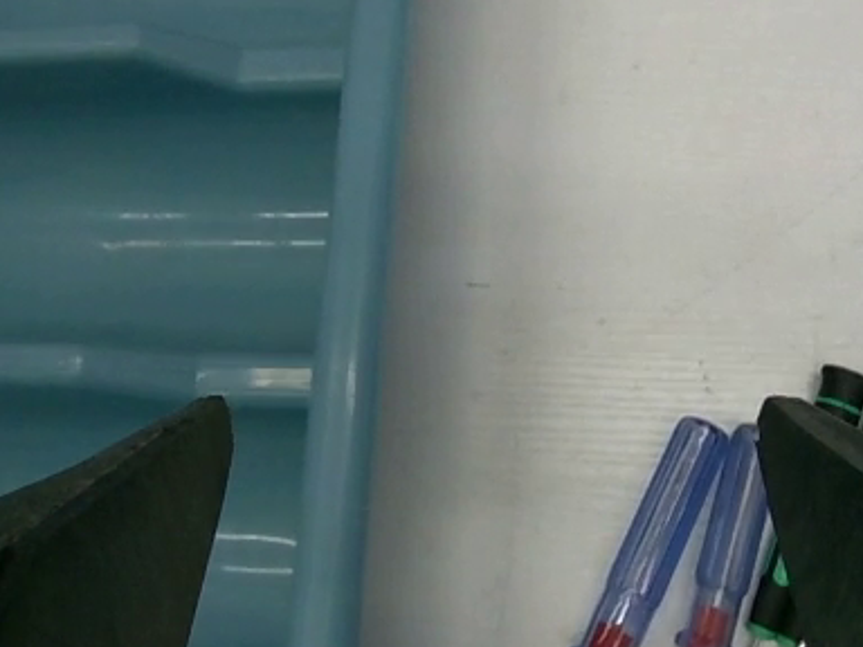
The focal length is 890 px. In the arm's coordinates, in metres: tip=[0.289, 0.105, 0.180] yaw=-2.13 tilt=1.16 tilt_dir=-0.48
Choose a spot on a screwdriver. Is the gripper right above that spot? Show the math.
Screwdriver: pixel (697, 450)
Where the gripper would land: (582, 502)
Error right in the image ≈ 0.043 m
Error up in the image ≈ 0.016 m
Image right, in the arm's axes = (cos(yaw), sin(yaw)) = (cos(-2.13), sin(-2.13)) = (-0.531, -0.848)
Image up, in the arm's axes = (-sin(yaw), cos(yaw)) = (0.848, -0.531)
Move = error right * image right + error up * image up = 0.043 * (-0.531, -0.848) + 0.016 * (0.848, -0.531) = (-0.009, -0.045) m
New position = tip + move = (0.289, 0.105) + (-0.009, -0.045) = (0.280, 0.060) m
Distance to move = sqrt((-0.009)^2 + (-0.045)^2) = 0.046 m
Lined up (within 0.02 m)? 0.046 >= 0.02, so no
